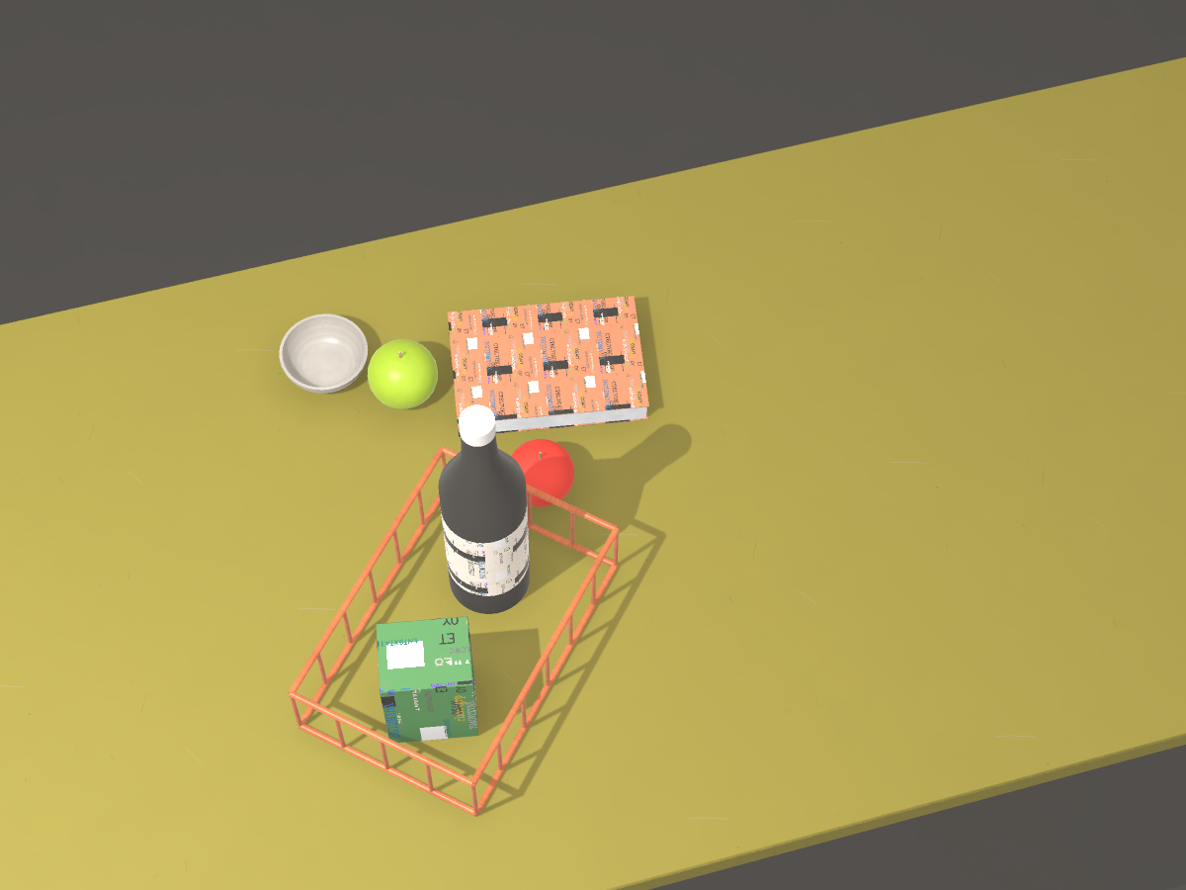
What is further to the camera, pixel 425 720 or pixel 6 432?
pixel 6 432

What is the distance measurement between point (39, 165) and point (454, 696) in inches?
57.46

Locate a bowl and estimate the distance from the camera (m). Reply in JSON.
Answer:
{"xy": [323, 353], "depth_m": 2.199}

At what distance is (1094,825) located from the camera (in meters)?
2.634

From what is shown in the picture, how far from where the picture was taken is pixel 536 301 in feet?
7.330

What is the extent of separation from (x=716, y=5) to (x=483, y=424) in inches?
61.41

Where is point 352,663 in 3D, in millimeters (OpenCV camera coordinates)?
(-222, 201, 2044)

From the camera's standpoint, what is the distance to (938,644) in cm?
205.7

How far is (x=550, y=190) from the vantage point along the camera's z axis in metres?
3.068

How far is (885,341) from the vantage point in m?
2.214

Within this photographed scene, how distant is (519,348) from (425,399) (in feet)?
0.350

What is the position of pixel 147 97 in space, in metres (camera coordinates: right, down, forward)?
(-0.630, -0.492, 3.140)

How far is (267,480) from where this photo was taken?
2.135 m

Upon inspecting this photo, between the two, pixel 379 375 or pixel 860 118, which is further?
pixel 860 118

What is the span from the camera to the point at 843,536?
2.110 metres

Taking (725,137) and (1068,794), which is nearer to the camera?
(1068,794)

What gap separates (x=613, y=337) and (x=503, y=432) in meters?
0.144

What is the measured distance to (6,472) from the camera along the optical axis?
213.7 cm

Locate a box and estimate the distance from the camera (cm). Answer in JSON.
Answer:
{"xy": [427, 679], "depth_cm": 190.6}
